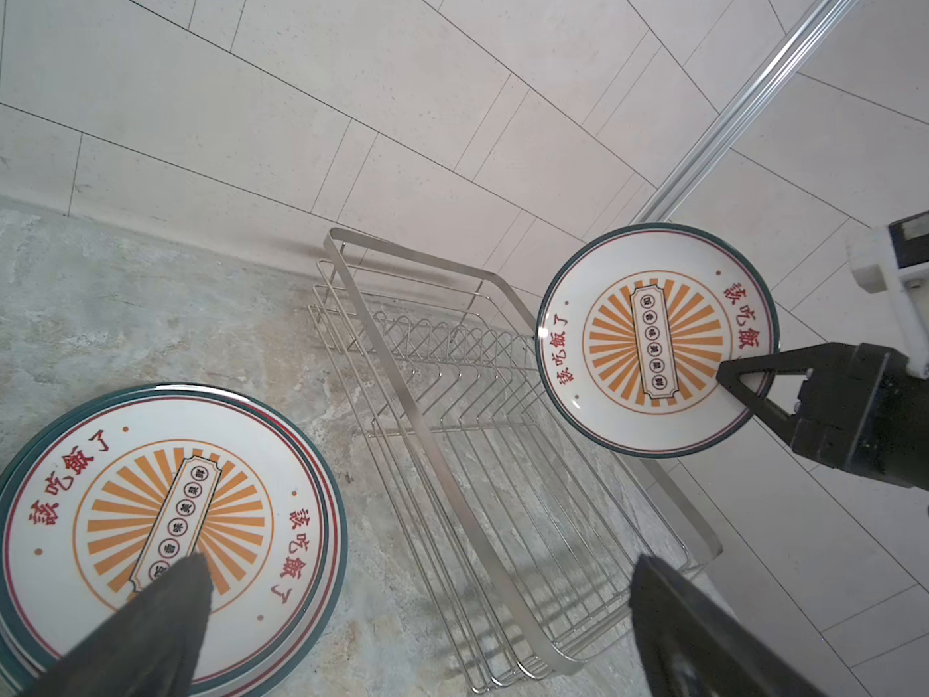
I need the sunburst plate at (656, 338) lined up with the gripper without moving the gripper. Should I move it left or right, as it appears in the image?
Left.

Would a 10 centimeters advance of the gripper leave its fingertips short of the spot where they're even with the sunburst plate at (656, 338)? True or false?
True.

